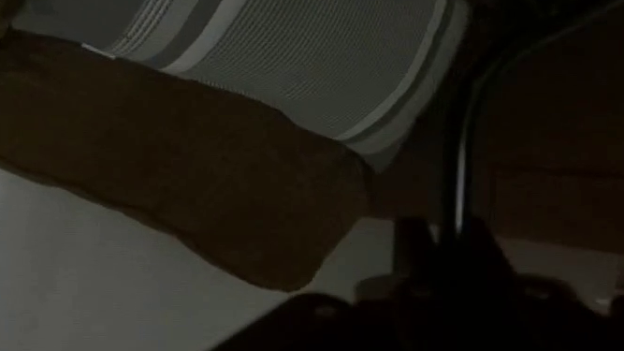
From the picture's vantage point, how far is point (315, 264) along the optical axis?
1.24 meters

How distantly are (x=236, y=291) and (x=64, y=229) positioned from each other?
42.2cm

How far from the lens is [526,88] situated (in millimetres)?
1017

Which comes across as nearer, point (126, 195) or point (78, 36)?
point (78, 36)

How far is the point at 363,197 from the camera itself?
3.934 feet

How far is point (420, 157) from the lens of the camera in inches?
44.01

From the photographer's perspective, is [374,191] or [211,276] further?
[211,276]

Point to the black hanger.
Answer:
(543, 9)

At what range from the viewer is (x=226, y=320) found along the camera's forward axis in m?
1.47

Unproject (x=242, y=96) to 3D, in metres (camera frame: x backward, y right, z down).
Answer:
(-0.964, -0.097, -0.110)

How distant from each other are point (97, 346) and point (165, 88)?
59.0 cm

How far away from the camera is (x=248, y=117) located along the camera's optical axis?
38.80 inches

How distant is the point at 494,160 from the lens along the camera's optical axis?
103.8 cm

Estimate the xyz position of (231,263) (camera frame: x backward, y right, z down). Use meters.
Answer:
(-1.171, -0.138, 0.151)

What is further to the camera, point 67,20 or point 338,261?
point 338,261

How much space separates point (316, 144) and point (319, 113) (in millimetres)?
111

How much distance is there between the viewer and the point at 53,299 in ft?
3.91

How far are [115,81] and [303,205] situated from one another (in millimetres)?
386
